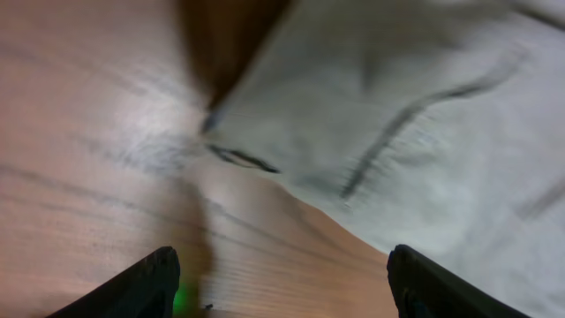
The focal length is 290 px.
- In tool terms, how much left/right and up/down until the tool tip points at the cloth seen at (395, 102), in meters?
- Right by 0.073 m / up by 0.023 m
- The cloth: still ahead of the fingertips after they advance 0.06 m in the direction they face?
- Yes
